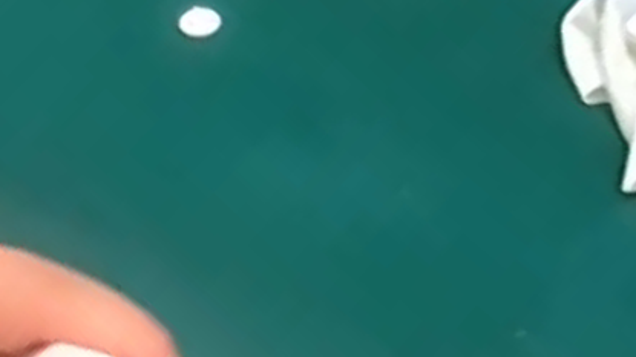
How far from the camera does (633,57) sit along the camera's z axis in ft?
1.75

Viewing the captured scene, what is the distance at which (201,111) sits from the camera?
54.1 centimetres

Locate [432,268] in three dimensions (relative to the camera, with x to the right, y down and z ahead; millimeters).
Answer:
(47, 37, 479)

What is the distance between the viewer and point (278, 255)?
0.49 metres

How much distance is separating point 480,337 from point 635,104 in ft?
0.45

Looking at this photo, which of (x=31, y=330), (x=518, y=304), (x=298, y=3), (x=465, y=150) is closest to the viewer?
(x=31, y=330)

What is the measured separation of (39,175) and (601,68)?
261 millimetres

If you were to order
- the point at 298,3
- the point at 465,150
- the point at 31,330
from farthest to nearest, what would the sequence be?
the point at 298,3 → the point at 465,150 → the point at 31,330

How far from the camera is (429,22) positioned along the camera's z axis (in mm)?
570

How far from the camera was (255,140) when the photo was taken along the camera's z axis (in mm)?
527

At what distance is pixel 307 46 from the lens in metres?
0.56

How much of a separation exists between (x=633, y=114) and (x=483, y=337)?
0.429 ft

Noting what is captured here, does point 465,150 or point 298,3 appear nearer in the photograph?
point 465,150

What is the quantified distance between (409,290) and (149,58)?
0.586ft

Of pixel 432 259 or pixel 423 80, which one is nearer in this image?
pixel 432 259

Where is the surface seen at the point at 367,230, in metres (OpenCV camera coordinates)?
(0.021, 0.022, 0.493)

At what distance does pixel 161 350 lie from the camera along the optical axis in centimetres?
26.4

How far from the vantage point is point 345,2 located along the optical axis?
58.6 cm

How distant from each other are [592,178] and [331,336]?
130 mm

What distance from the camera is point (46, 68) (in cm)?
55.7

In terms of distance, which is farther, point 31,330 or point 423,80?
point 423,80

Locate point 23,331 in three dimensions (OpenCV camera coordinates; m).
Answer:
(-0.065, 0.034, 0.261)

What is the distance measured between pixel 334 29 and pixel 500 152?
11.2cm
